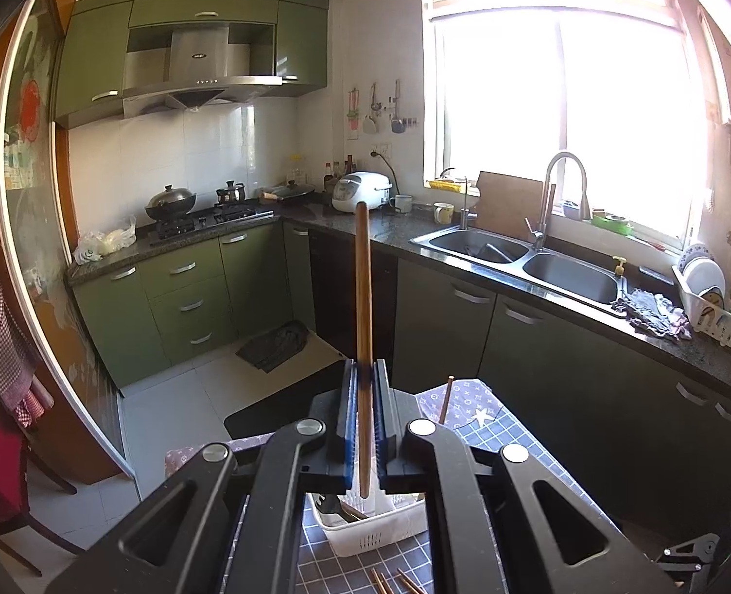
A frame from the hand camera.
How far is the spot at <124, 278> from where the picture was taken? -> Around 44.8 in
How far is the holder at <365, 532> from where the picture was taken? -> Around 8.7 in
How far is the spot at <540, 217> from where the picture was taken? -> Around 41.1 in
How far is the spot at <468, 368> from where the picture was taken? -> Around 39.6 in
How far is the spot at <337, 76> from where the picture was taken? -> Around 63.4 in
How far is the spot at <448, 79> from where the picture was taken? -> Around 50.0 in
